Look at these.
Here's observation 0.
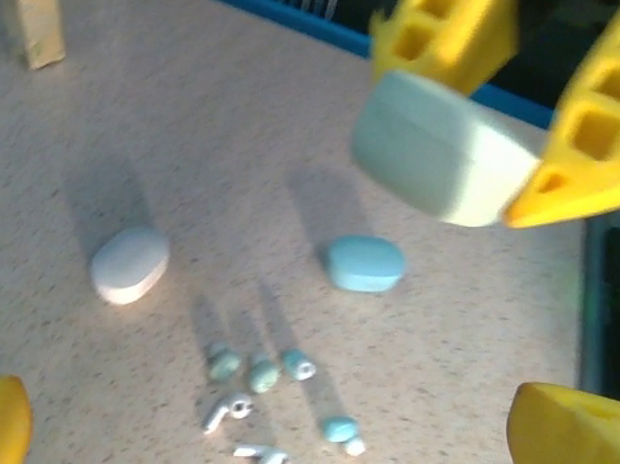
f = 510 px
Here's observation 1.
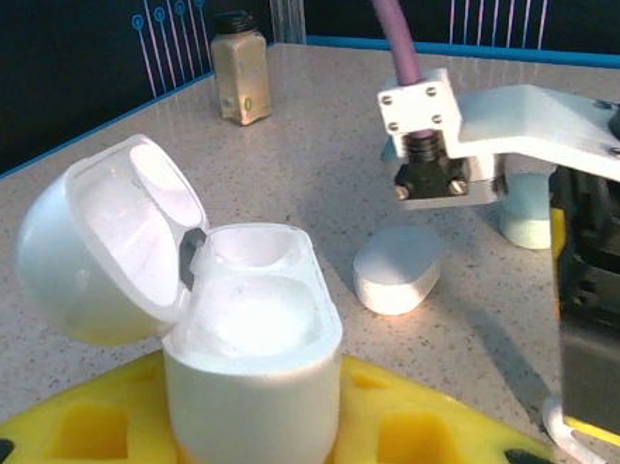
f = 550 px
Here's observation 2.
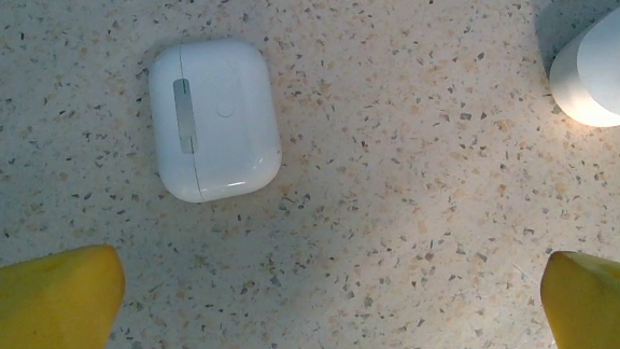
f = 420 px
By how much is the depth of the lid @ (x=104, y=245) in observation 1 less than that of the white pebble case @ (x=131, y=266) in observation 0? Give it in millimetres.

286 mm

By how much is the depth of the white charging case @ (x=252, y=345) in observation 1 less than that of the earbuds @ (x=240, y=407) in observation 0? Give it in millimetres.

245 mm

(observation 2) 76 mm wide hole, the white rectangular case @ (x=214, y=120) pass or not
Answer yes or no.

yes

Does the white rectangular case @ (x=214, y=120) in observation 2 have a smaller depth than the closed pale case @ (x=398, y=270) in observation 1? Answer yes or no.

yes

